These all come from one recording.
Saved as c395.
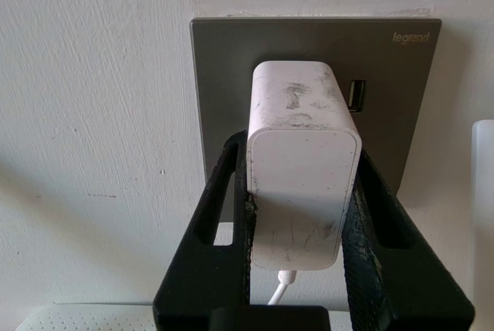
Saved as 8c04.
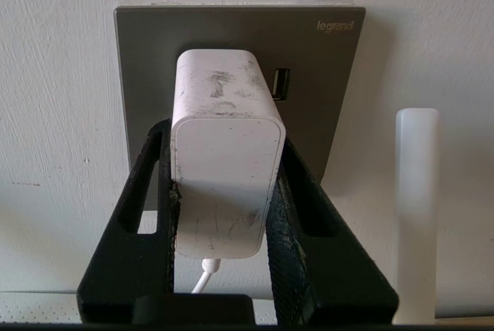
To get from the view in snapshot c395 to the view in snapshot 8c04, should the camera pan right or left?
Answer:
right
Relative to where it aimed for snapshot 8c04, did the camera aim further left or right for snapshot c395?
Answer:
left
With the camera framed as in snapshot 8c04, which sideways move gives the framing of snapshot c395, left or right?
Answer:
left
